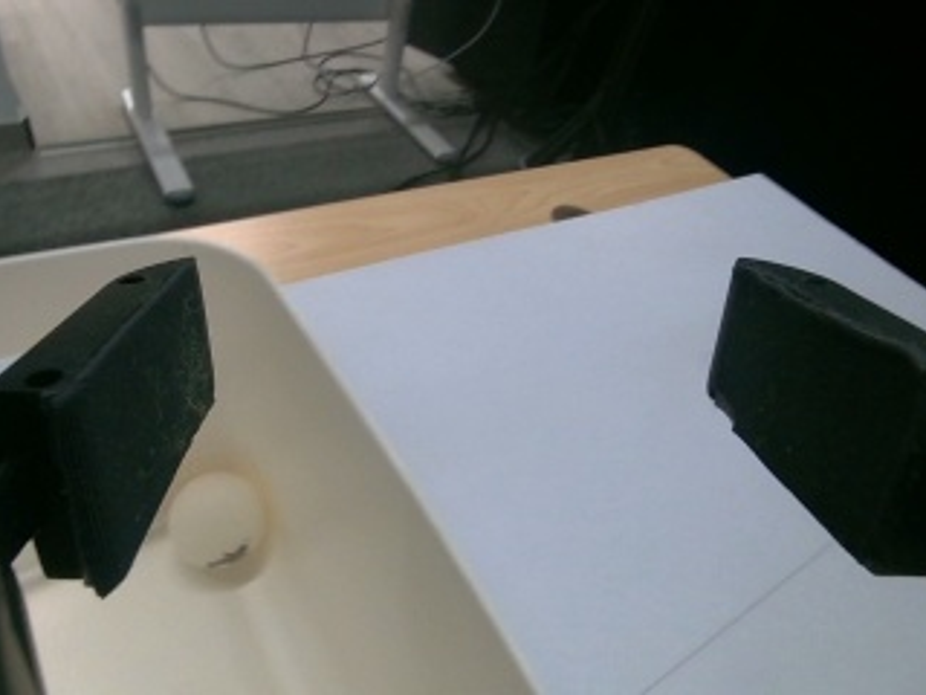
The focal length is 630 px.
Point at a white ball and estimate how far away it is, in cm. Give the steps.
Pixel: (215, 516)
Opposite edges: (194, 567), (238, 479)
Apparent size = √((238 − 194)² + (567 − 479)²) = 98 px
Actual size ≈ 4.1 cm
Distance = focal length × actual size ÷ apparent size = 630 × 4.1 ÷ 98 = 26.4 cm
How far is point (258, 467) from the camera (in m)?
0.26
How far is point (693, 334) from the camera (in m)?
0.46
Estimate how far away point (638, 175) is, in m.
0.67
